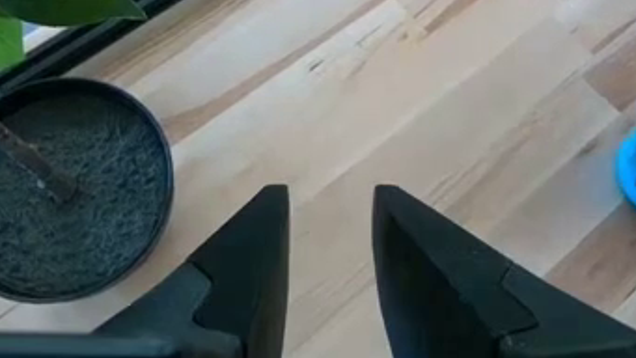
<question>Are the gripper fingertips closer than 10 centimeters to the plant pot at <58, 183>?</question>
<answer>No</answer>
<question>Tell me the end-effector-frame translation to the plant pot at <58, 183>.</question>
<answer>Left by 12.7 centimeters, then down by 8.6 centimeters, then forward by 18.2 centimeters</answer>
